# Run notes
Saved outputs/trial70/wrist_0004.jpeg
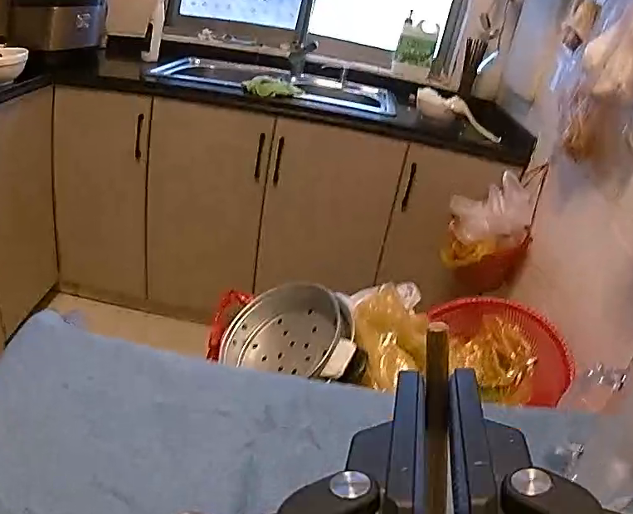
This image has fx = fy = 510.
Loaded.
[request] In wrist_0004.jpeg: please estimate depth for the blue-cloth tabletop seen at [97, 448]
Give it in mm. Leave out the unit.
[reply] 396
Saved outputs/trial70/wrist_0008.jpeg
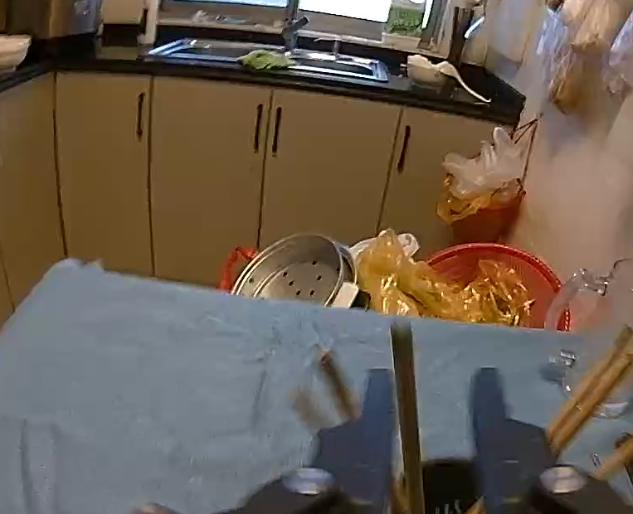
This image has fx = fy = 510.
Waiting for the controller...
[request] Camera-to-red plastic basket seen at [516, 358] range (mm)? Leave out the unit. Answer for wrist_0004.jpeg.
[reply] 871
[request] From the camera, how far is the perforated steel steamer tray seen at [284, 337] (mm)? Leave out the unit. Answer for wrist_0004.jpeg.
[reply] 901
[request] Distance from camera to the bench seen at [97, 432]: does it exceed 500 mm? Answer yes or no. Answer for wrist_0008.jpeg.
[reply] no
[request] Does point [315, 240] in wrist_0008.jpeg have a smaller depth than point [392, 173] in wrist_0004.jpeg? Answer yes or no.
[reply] yes
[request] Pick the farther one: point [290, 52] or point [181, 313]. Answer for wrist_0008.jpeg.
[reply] point [290, 52]
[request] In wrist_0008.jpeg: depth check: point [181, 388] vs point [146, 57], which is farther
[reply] point [146, 57]
